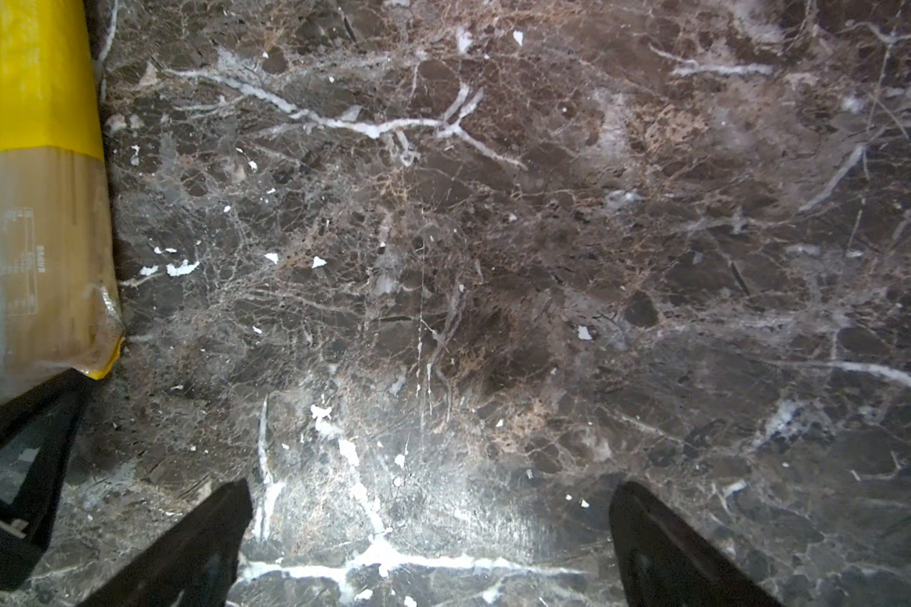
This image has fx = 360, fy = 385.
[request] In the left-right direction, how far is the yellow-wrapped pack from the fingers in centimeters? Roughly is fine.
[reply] left 21 cm
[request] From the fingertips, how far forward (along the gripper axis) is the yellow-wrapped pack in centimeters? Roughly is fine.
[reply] 12 cm
